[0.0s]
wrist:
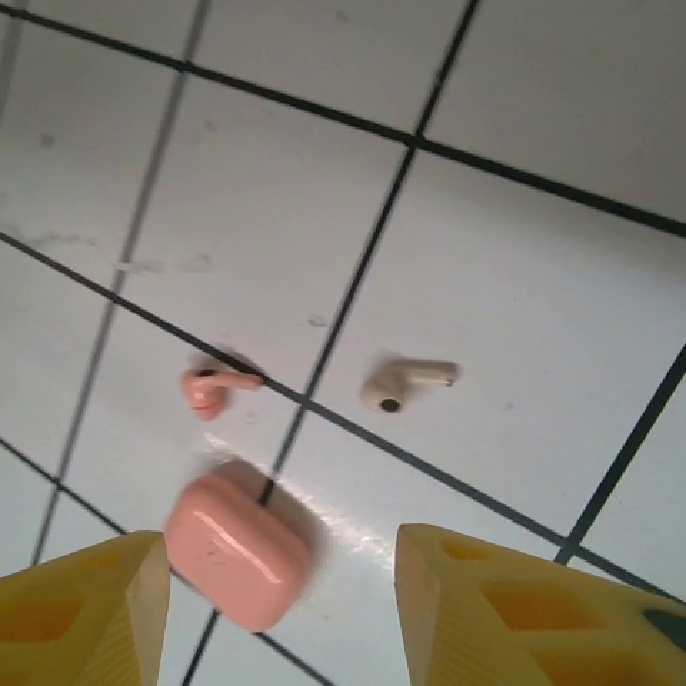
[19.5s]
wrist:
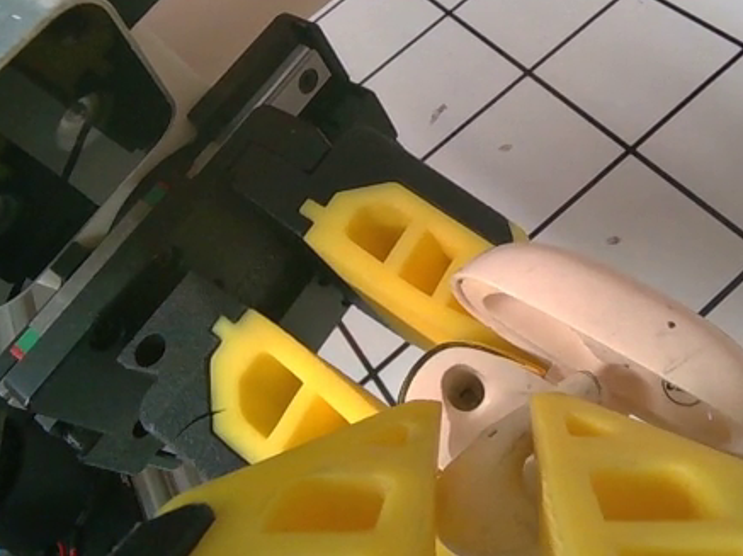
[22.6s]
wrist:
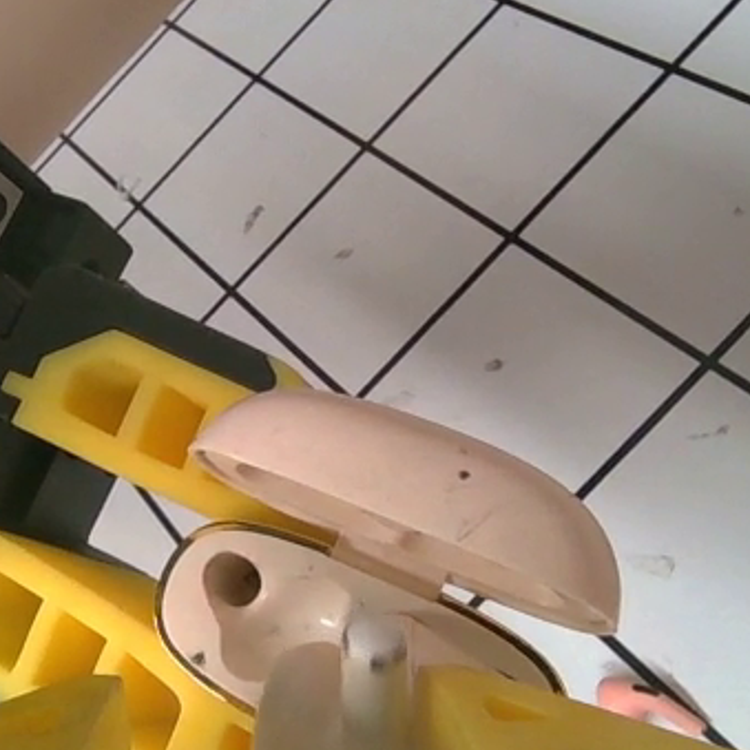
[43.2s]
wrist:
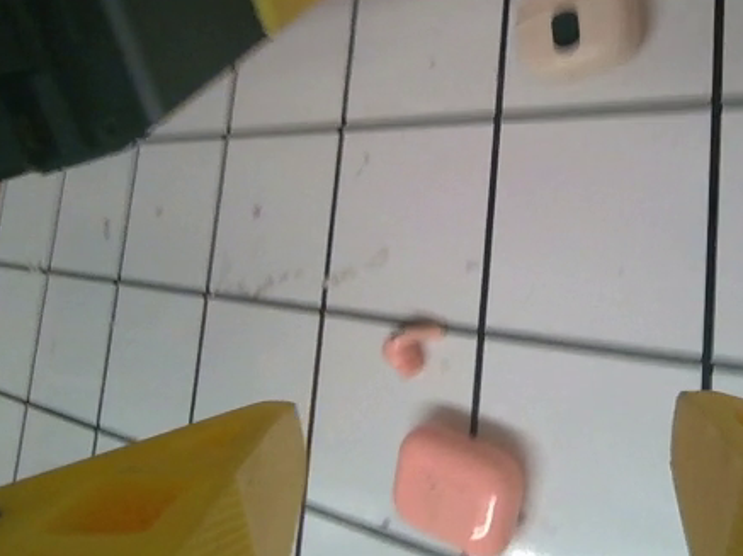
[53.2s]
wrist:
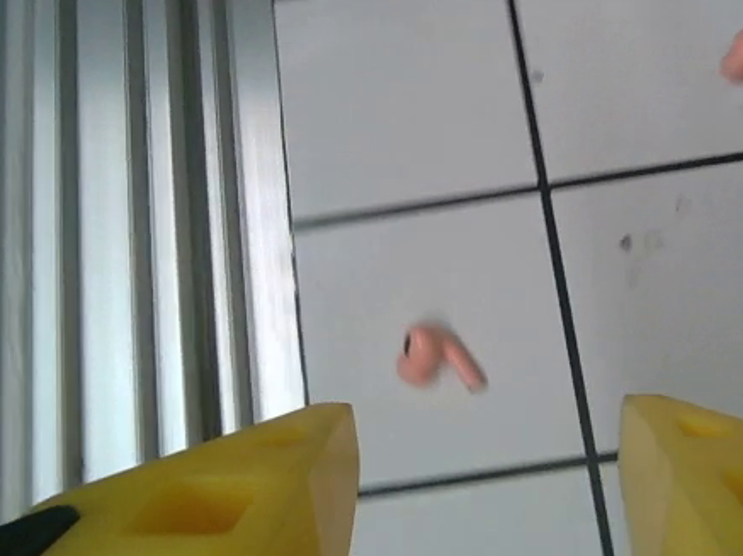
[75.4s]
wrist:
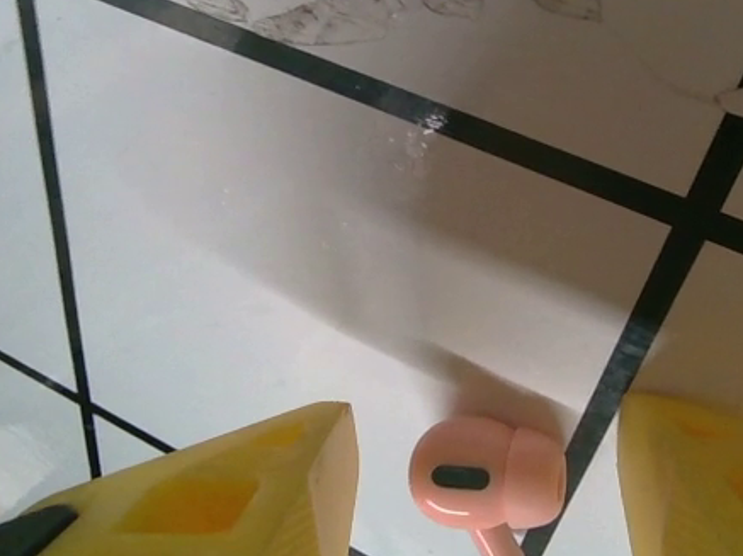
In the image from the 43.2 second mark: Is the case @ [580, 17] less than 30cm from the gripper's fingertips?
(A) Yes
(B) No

(A)

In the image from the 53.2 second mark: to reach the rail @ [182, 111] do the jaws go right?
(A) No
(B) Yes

(A)

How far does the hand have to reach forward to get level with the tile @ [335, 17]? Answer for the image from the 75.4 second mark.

1.3cm

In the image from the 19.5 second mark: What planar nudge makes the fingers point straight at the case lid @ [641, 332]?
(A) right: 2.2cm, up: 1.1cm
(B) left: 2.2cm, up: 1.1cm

(A)

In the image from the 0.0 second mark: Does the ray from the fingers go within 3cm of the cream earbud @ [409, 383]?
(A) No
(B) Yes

(A)

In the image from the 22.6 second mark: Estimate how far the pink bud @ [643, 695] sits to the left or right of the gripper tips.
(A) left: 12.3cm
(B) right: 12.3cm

(B)

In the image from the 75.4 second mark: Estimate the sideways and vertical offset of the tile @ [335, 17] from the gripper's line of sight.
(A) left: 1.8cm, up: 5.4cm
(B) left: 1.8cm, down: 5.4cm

(A)

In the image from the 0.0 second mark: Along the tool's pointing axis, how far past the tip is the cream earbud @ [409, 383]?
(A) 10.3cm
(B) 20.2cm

(A)

